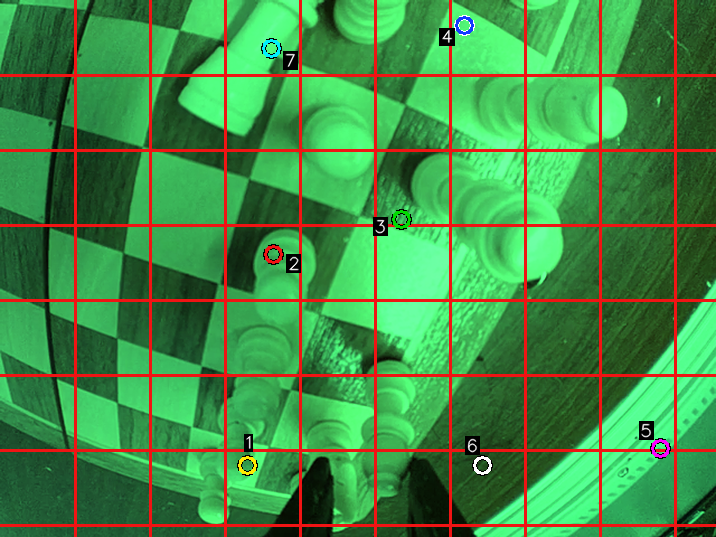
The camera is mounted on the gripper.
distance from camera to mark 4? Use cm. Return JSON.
{"answer_cm": 7.7}
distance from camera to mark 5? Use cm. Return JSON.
{"answer_cm": 22.2}
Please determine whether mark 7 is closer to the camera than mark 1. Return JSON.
{"answer": true}
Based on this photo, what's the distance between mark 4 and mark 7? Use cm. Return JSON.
{"answer_cm": 4.8}
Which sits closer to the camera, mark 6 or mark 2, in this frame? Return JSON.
{"answer": "mark 2"}
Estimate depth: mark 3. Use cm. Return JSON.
{"answer_cm": 9.8}
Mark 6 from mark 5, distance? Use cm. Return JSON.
{"answer_cm": 18.0}
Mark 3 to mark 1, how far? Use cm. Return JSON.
{"answer_cm": 8.2}
